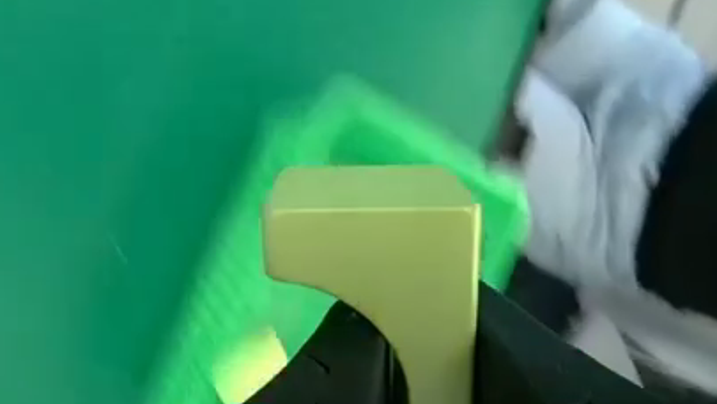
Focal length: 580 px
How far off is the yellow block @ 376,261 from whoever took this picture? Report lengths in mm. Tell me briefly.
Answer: The yellow block @ 376,261 is at a depth of 82 mm.
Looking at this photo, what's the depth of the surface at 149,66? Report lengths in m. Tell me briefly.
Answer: Measured from the camera, the surface at 149,66 is 0.193 m away.
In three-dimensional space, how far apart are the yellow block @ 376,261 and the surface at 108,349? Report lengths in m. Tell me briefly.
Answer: distance from the yellow block @ 376,261 to the surface at 108,349 is roughly 0.166 m
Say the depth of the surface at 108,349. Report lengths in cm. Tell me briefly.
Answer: The distance from the camera to the surface at 108,349 is 21.0 cm.
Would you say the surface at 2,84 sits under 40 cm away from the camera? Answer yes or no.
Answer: Yes
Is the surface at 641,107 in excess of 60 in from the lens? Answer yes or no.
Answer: No
